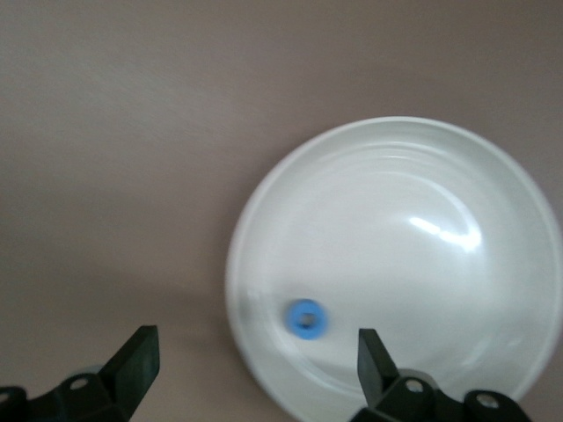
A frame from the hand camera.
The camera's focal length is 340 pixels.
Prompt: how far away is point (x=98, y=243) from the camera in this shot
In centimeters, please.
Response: 22.8

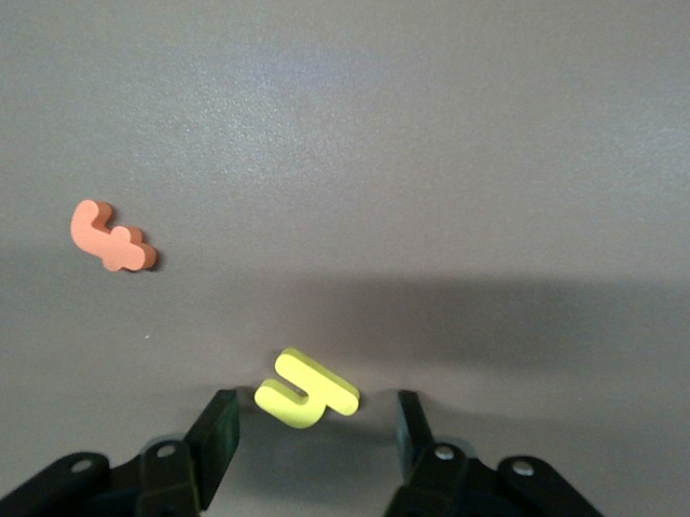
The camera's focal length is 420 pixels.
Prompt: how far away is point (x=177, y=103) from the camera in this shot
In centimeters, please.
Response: 15.0

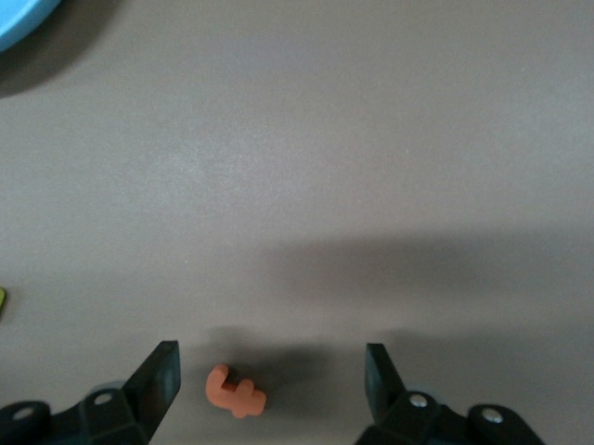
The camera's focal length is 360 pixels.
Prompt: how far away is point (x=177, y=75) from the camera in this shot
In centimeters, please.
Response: 18.1

